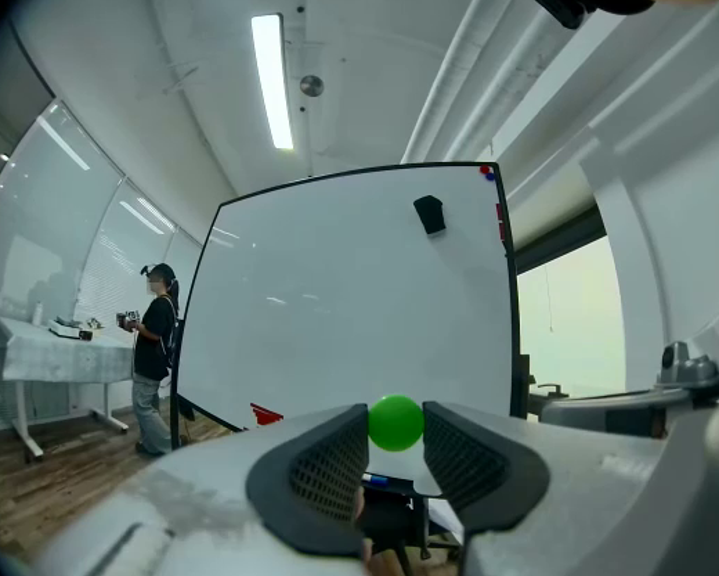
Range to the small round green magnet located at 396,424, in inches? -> 3.7 in.
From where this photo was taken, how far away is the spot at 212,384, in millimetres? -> 620 mm.
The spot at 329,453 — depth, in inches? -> 2.5 in.
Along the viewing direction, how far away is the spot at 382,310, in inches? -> 19.5 in.
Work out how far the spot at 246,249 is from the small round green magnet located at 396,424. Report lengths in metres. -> 0.787 m.
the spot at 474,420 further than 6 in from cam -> No.
